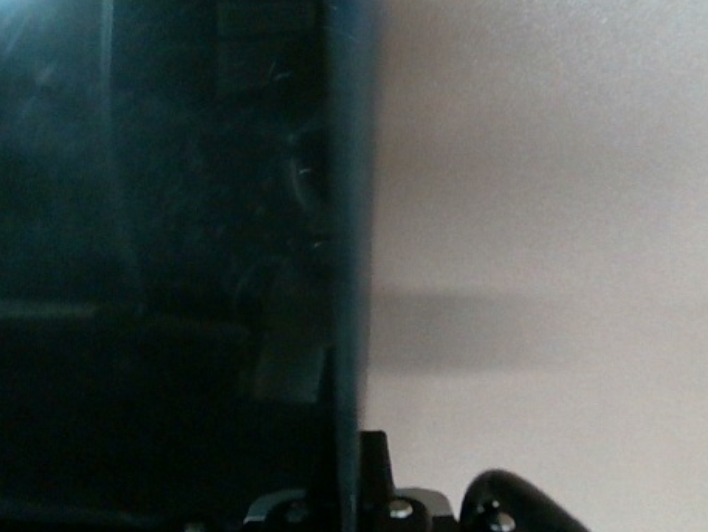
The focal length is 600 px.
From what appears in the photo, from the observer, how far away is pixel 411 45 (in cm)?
16.9

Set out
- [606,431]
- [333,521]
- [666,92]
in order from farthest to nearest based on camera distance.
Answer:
[606,431] → [666,92] → [333,521]

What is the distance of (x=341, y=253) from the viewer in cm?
19.8

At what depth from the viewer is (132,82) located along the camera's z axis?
0.596 ft

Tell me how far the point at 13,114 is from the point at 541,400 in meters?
0.198

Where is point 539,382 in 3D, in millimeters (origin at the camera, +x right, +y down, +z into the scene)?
(66, 41, 209)

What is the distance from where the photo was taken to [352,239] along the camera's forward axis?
19.6cm

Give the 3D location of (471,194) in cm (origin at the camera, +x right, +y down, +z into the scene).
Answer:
(3.7, -2.2, 18.4)

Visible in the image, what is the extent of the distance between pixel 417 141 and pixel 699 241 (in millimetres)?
95

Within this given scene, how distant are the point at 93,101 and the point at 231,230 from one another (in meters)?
0.056

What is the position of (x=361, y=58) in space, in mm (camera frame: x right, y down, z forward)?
(2, -61, 172)

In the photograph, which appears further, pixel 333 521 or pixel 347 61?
pixel 347 61

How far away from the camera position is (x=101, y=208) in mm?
199

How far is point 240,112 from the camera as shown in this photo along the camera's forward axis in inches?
7.19

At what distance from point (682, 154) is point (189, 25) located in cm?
15.0

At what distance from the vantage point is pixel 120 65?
180 millimetres

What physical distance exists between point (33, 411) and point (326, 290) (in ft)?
0.411

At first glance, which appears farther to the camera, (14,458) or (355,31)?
(14,458)

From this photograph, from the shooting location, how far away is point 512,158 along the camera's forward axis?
0.584 ft

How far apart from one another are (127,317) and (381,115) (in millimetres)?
114

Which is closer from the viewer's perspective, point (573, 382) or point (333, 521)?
point (333, 521)

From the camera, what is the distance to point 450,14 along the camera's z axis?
16.4 cm

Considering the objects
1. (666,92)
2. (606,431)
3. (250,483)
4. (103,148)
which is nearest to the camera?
(666,92)
